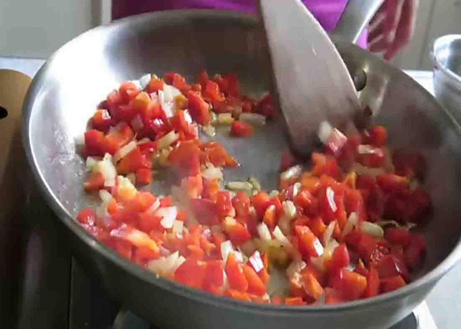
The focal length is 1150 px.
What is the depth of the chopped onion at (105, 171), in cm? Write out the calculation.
Opposite edges: (97, 161), (114, 185)
True span ≈ 2.1 cm
Apparent span = sqrt((114 - 97)^2 + (185 - 161)^2) = 29 px
Depth = focal length * true span / apparent span = 1150 * 2.1 / 29 = 83.3 cm
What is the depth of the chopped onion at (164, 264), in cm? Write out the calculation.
Opposite edges: (151, 271), (185, 258)
True span ≈ 2.2 cm
Apparent span = sqrt((185 - 151)^2 + (271 - 258)^2) = 36 px
Depth = focal length * true span / apparent span = 1150 * 2.2 / 36 = 70.3 cm
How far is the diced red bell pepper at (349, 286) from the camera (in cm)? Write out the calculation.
Opposite edges: (347, 268), (347, 300)
True span ≈ 2.0 cm
Apparent span = 300 - 268 = 32 px
Depth = focal length * true span / apparent span = 1150 * 2.0 / 32 = 71.9 cm
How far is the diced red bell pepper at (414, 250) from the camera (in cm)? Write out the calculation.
Opposite edges: (420, 234), (408, 266)
True span ≈ 2.3 cm
Apparent span = sqrt((420 - 408)^2 + (266 - 234)^2) = 34 px
Depth = focal length * true span / apparent span = 1150 * 2.3 / 34 = 77.8 cm
